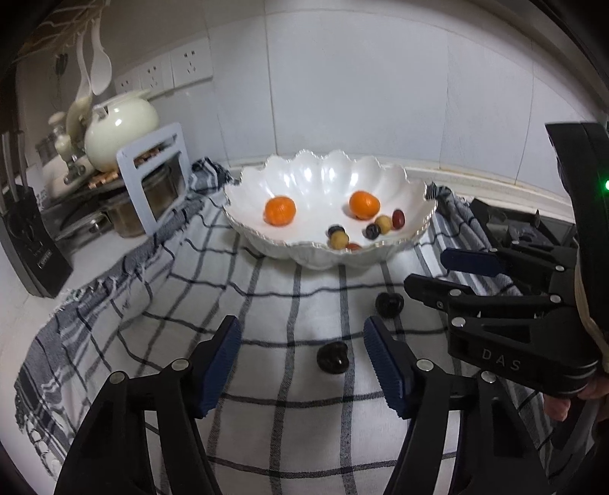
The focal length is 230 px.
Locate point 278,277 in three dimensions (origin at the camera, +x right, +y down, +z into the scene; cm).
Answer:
(-2.7, 2.2, 26.9)

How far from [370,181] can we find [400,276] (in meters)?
0.201

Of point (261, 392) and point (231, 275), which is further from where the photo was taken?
point (231, 275)

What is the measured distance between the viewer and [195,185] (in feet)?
1.308

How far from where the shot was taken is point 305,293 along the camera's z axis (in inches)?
9.83

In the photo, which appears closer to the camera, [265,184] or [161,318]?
[161,318]

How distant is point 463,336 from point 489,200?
52.5cm

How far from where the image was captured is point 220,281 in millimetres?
270

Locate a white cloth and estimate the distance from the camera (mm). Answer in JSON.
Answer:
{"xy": [267, 305], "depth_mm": 240}

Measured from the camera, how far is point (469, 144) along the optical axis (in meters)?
0.358

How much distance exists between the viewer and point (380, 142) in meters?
0.395

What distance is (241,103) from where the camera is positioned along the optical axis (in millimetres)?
358

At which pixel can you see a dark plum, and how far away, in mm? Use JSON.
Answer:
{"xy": [332, 357], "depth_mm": 174}

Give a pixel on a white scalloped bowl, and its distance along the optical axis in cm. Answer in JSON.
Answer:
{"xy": [381, 171], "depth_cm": 37.0}

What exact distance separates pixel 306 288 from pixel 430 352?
0.147 meters

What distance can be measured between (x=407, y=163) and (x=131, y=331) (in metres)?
0.541

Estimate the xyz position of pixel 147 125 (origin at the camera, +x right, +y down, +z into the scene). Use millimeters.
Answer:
(-268, -230, 291)

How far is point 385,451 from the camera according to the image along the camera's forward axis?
0.124m

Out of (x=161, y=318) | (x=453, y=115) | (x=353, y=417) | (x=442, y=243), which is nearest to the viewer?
(x=353, y=417)

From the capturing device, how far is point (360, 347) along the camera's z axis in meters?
0.199
